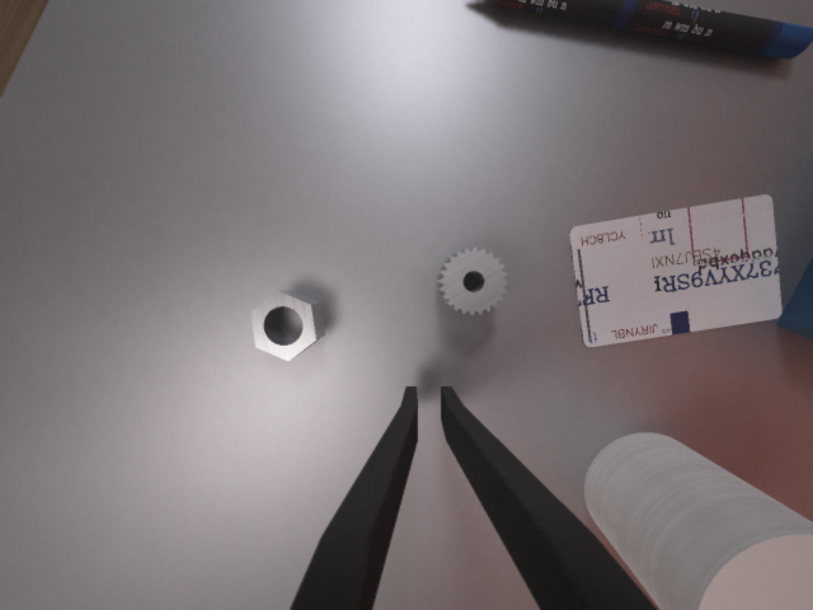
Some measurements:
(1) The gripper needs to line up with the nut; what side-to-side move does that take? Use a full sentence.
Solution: Measured left/right from the fingertips, the nut sits 6.8 cm to the left.
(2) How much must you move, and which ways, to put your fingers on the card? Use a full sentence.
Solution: The move that takes the tool tip to the card, in its own frame, is 10.8 cm to the right, 5.6 cm up and 1.0 cm forward.
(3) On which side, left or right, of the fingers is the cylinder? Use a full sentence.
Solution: In the photo, the cylinder is found to the right of the gripper.
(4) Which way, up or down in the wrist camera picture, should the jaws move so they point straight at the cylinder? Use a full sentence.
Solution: To line up on the cylinder, the camera view shows the gripper should go down.
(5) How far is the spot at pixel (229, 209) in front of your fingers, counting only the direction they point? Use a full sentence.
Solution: The gripper's remaining advance to be level with the spot at pixel (229, 209) is 1.8 cm.
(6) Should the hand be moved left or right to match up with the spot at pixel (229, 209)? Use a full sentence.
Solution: Horizontally, the spot at pixel (229, 209) is offset from the gripper to the left.
